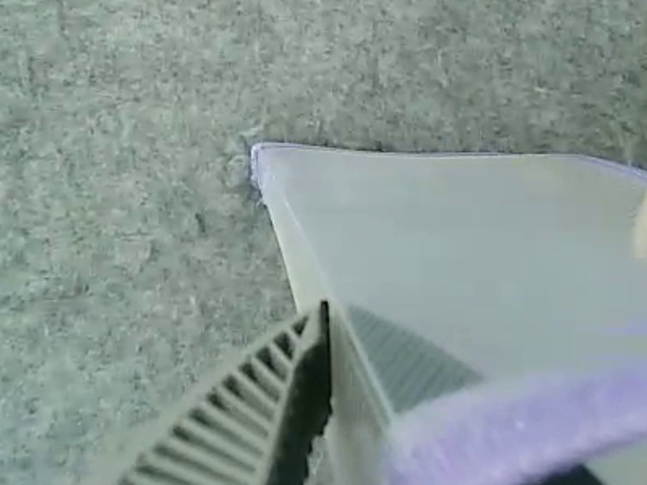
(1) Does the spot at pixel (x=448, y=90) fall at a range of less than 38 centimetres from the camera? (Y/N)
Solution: Y
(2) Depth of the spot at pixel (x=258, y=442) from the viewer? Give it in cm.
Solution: about 9.9 centimetres
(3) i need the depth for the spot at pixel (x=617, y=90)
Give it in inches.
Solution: about 11.6 inches
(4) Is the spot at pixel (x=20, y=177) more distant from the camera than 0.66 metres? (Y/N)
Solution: N
